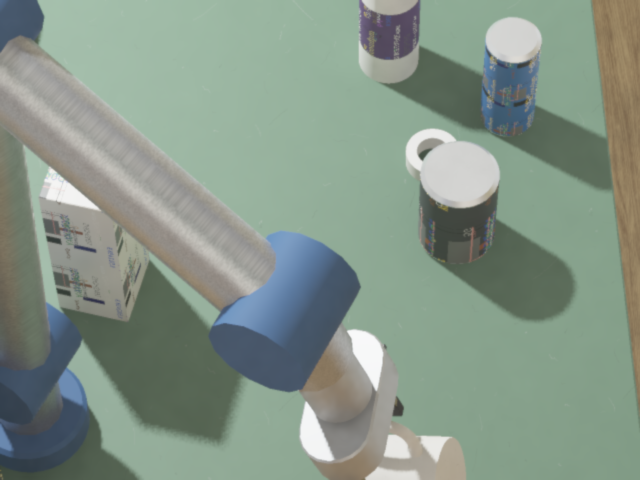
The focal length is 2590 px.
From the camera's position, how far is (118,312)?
8.019ft

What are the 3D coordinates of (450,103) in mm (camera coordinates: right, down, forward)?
(130, -136, 2583)

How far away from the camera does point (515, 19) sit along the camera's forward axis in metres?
2.471

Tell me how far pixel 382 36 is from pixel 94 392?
0.450 m

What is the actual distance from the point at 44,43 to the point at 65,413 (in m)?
0.445

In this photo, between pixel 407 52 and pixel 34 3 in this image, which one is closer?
pixel 34 3

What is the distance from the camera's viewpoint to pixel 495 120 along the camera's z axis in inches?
99.97

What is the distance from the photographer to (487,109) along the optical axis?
2.536 metres

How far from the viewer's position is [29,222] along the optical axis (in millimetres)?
2073

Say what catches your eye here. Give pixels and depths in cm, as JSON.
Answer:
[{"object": "can", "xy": [510, 76], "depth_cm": 246.9}]

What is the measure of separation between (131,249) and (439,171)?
0.295m

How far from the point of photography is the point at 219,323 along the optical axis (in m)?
1.853

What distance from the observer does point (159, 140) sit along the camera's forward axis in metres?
2.564

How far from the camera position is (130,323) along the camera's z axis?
2456mm

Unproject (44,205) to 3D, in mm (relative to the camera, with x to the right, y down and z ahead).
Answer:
(-245, -31, 2309)

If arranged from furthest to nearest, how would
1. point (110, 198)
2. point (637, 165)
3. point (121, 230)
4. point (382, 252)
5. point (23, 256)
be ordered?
point (637, 165) → point (382, 252) → point (121, 230) → point (23, 256) → point (110, 198)

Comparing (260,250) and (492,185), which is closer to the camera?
(260,250)

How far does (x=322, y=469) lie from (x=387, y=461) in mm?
126
